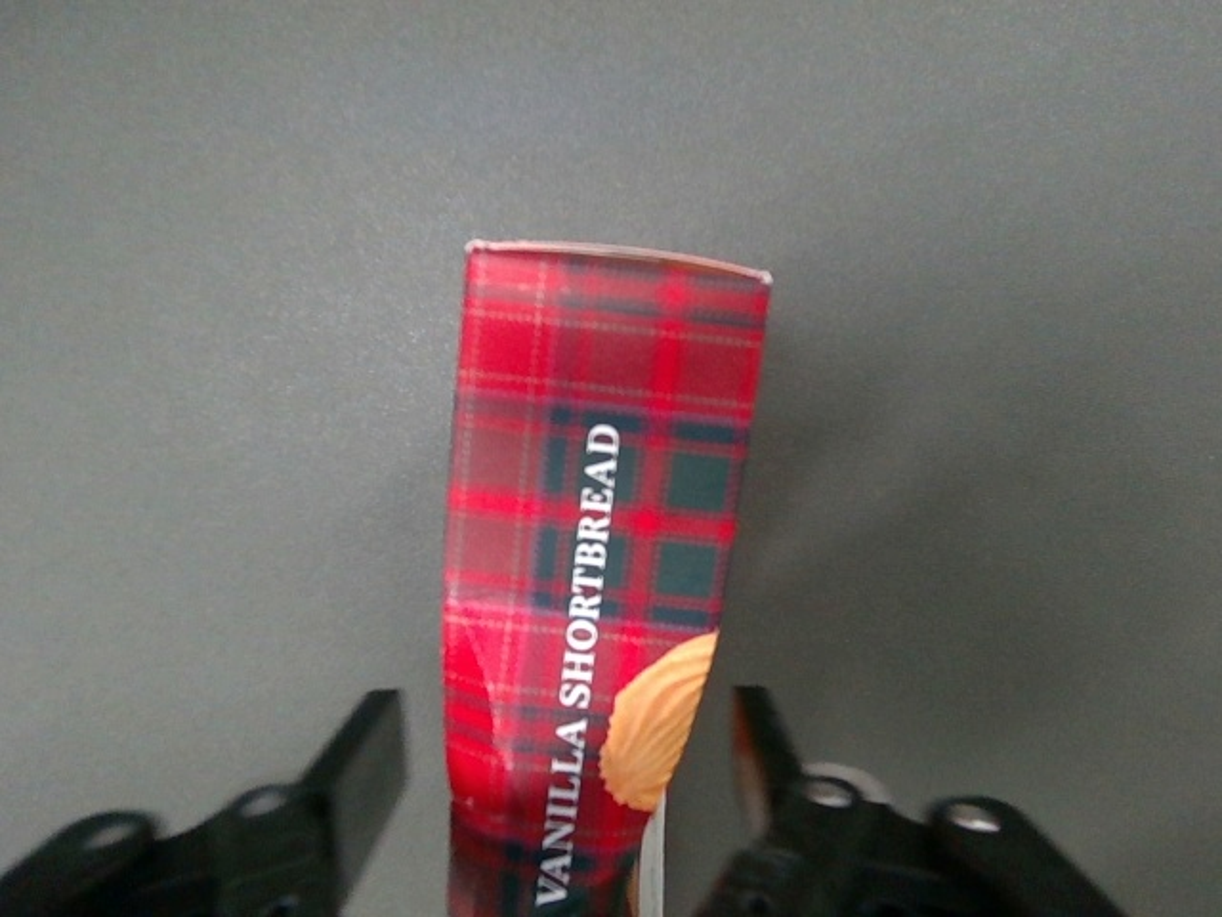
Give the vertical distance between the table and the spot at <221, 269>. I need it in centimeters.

~0.0 centimeters.

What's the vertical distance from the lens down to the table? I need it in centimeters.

~19.7 centimeters.

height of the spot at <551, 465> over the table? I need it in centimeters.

~8.9 centimeters.

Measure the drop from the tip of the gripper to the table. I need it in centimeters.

~4.4 centimeters.

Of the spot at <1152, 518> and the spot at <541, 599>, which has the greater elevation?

The spot at <541, 599>.

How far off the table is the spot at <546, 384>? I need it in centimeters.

~8.9 centimeters.

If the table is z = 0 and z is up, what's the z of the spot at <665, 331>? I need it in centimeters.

~8.9 centimeters.

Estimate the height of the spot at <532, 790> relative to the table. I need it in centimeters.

~9.0 centimeters.

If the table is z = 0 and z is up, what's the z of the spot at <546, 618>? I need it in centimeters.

~8.9 centimeters.

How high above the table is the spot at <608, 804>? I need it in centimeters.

~8.8 centimeters.

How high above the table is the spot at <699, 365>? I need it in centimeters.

~8.9 centimeters.

